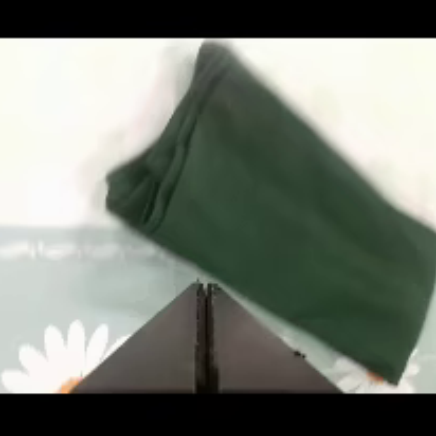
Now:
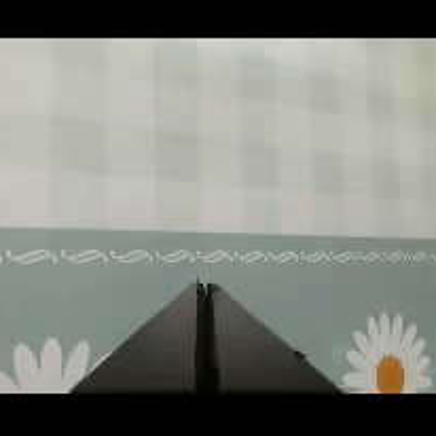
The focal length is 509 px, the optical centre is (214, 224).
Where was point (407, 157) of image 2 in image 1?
[401, 162]
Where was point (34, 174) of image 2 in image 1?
[63, 179]
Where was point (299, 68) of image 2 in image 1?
[300, 81]
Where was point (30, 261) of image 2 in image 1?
[60, 254]
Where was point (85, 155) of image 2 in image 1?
[107, 162]
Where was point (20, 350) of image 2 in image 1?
[51, 330]
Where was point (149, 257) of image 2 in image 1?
[162, 252]
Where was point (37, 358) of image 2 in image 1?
[65, 338]
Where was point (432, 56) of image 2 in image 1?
[427, 66]
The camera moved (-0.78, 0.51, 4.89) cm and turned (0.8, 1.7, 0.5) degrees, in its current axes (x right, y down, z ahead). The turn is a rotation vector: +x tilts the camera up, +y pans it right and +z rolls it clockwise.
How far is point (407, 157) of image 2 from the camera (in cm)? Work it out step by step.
In image 1: (401, 162)
Lens distortion: small
Without the rotation = (401, 162) rotated by (-0.8, -1.7, -0.5) degrees = (383, 168)
Parallax in x = 383 − 407 = -24 px
Pixels from centre = 383 − 214 = 169 px
Depth = (focal length × move right − pixels from centre × move ahead) ÷ parallax = (509 × (-0.78) − 169 × 4.89) ÷ (-24) = (-397.02 − 826.41) ÷ (-24) = -1223.43 ÷ (-24) = 51.0 cm
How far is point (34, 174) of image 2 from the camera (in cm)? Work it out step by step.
In image 1: (63, 179)
Lens distortion: small
Without the rotation = (63, 179) rotated by (-0.8, -1.7, -0.5) degrees = (46, 187)
Parallax in y = 187 − 174 = 13 px
Pixels from centre = 187 − 224 = -37 px
Depth = (focal length × move down − pixels from centre × move ahead) ÷ parallax = (509 × 0.51 − (-37) × 4.89) ÷ 13 = (259.59 − (-180.93)) ÷ 13 = 440.52 ÷ 13 = 33.9 cm
